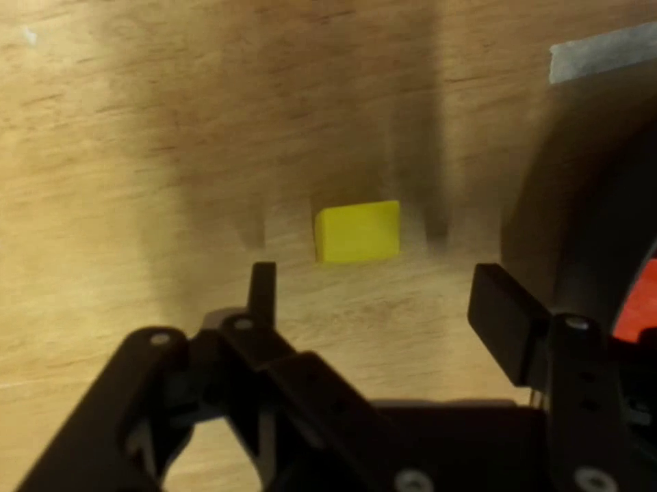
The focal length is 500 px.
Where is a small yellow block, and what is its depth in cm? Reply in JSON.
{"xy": [355, 227], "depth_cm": 16.8}
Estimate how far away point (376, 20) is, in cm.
16.1
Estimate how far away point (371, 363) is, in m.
0.221
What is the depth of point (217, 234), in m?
0.187
